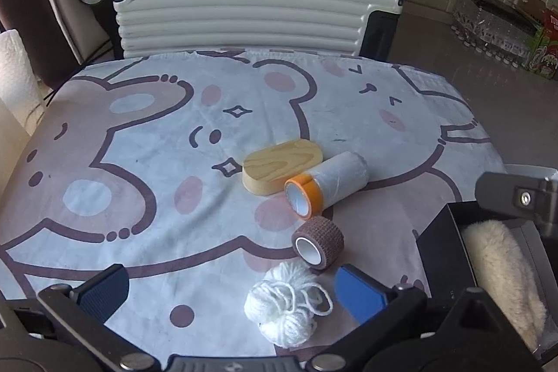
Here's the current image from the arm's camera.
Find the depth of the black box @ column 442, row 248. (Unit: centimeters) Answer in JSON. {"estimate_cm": 25.4}
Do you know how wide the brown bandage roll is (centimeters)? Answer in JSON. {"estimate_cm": 4.3}
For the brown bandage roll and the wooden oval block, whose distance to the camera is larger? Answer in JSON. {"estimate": "wooden oval block"}
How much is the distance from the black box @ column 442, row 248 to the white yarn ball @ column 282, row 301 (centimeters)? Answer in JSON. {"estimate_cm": 16.3}
